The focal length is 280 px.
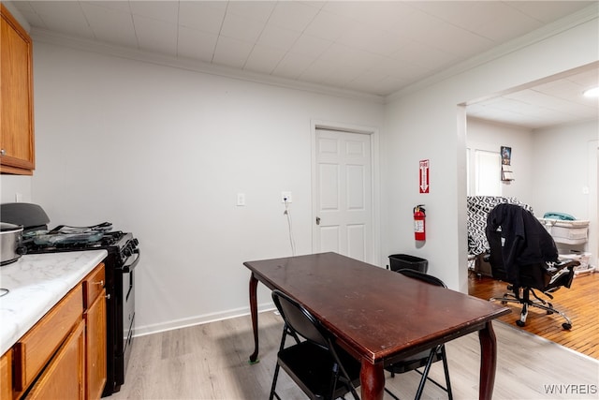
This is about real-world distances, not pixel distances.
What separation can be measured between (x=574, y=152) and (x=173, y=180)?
6471 mm

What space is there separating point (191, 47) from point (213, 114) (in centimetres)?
61

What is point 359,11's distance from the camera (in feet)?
6.63

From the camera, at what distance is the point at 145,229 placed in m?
2.58

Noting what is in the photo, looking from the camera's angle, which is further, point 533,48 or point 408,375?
point 533,48

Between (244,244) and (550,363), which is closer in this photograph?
(550,363)

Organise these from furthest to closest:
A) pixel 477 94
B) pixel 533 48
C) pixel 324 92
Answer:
pixel 324 92
pixel 477 94
pixel 533 48

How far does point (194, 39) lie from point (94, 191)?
1534mm

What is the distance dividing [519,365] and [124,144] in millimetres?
3582

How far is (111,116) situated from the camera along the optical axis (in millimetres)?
2473

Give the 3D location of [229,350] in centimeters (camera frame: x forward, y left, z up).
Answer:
(227, 56, -121)

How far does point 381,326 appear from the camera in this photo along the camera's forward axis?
109 cm

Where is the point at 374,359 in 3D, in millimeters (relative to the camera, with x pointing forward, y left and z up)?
(900, -239, -505)

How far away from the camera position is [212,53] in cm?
262

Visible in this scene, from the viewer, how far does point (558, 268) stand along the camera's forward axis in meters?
2.59

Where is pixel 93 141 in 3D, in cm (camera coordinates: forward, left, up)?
(241, 176, 49)

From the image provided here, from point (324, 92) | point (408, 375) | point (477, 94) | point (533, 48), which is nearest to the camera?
point (408, 375)

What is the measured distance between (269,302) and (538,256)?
2621mm

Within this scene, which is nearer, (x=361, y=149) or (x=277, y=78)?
(x=277, y=78)

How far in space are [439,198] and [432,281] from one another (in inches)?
65.9

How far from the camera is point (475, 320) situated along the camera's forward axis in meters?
1.15

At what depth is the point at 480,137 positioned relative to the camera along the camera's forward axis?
4836 mm

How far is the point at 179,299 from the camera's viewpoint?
8.85 ft
